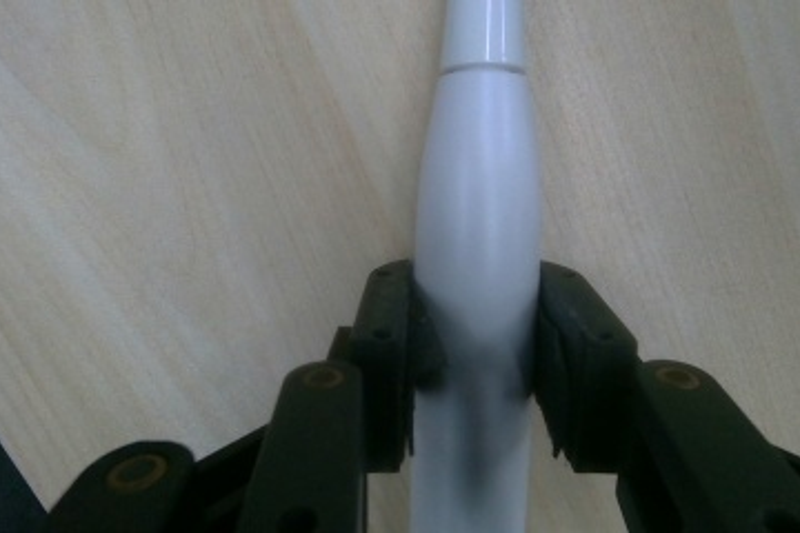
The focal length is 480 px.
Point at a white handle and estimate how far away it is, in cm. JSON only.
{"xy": [478, 223], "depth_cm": 8.0}
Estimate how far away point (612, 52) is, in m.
0.104
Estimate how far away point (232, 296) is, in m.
0.114
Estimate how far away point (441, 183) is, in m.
0.082
